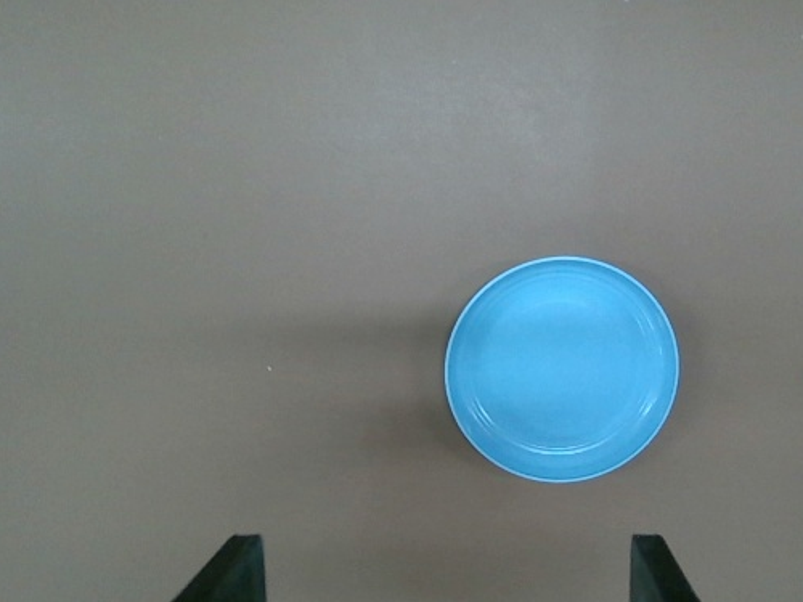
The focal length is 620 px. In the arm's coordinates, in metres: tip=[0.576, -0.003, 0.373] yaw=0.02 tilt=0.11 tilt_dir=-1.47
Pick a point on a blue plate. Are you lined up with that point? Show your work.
Blue plate: pixel (564, 355)
Spot straight below the gripper: (471, 303)
Offset right in the picture ≈ 0.079 m
Offset up in the picture ≈ -0.051 m
Picture right, in the arm's axes = (cos(yaw), sin(yaw)) = (cos(0.02), sin(0.02)) = (1.000, 0.020)
Picture up, in the arm's axes = (-sin(yaw), cos(yaw)) = (-0.020, 1.000)
Move = offset right × picture right + offset up × picture up = 0.079 × (1.000, 0.020) + (-0.051) × (-0.020, 1.000) = (0.080, -0.049) m
New position = tip + move = (0.576, -0.003) + (0.080, -0.049) = (0.656, -0.052) m
Length of the move = √(0.080² + (-0.049)²) = 0.094 m
Lined up (within 0.02 m)? 0.094 ≥ 0.02, so no
